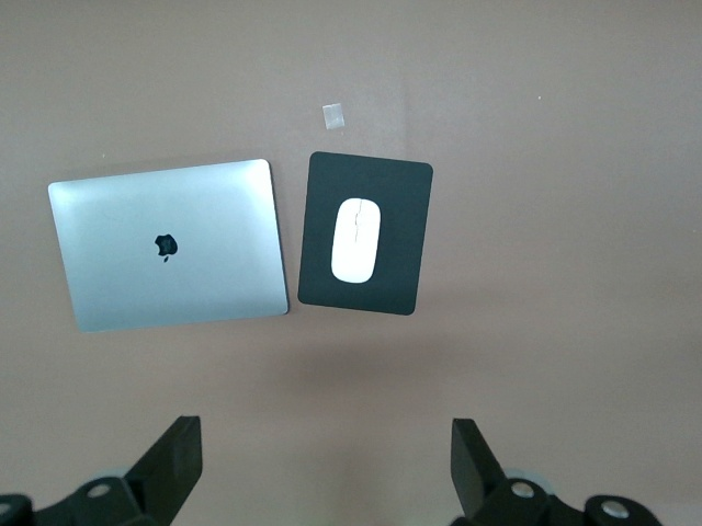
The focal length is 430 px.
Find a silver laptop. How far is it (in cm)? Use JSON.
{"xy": [167, 247], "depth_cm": 57.1}
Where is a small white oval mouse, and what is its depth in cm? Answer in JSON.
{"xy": [354, 249], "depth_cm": 56.5}
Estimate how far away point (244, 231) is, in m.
0.56
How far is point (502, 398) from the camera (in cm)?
60.3
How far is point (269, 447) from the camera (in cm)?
62.8
